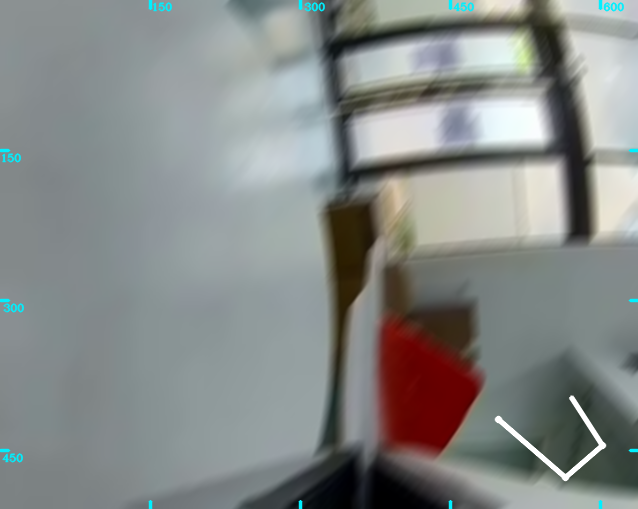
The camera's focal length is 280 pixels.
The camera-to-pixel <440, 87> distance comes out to 9 ft.
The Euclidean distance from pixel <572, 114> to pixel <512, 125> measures 2 ft.
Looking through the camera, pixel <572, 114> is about 7 ft away.
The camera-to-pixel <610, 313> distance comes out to 7 ft.
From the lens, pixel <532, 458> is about 7 ft away.
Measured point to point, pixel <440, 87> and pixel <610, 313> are 10 ft apart.
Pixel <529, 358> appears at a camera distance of 8 ft.
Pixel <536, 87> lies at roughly 8 ft from the camera.
